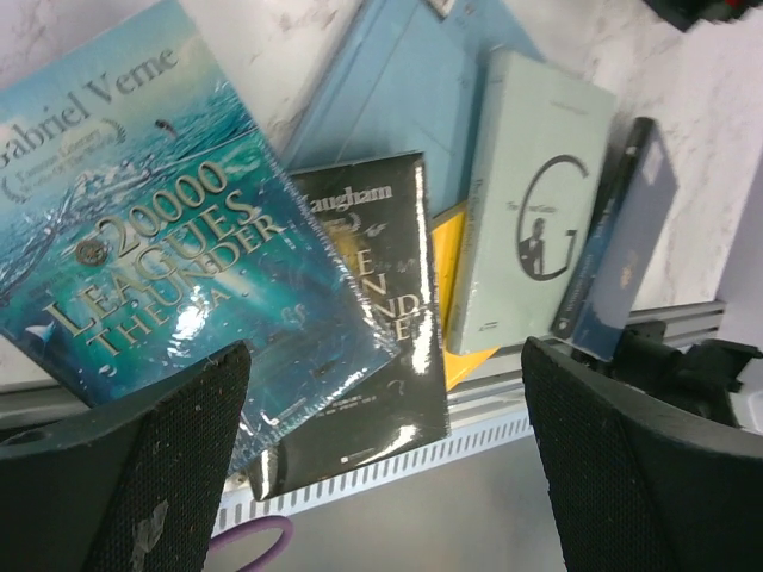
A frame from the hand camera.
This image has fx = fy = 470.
Q1. Determine whether the gripper is lined up with the black book located at <370, 203> to a tolerance of 0.02 m.
A1. No.

Q2. After a 0.2 m push forward along its pointing axis, is the end effector still shy of the black book located at <370, 203>?
A2. No.

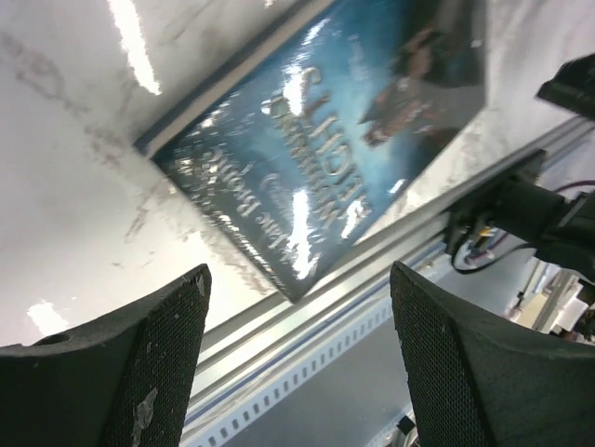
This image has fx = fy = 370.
Q3. After a 0.09 m push forward along its pointing axis, is the end effector still shy of the navy book located at <304, 153>?
A3. No.

